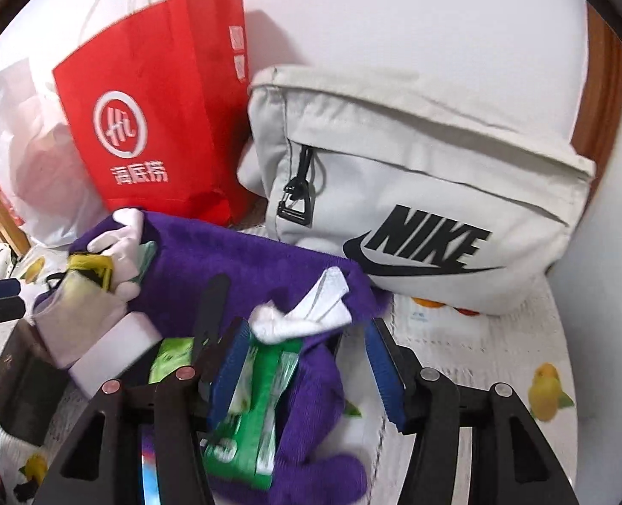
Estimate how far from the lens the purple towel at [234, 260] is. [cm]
Roughly 26.0 cm.
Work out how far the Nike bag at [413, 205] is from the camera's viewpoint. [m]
Roughly 0.173 m.
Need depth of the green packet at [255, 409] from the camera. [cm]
Roughly 15.7 cm.
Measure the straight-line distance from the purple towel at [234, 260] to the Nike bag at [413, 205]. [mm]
Roughly 178 mm.
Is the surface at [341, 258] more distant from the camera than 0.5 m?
No.
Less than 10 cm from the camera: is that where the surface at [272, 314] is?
No.
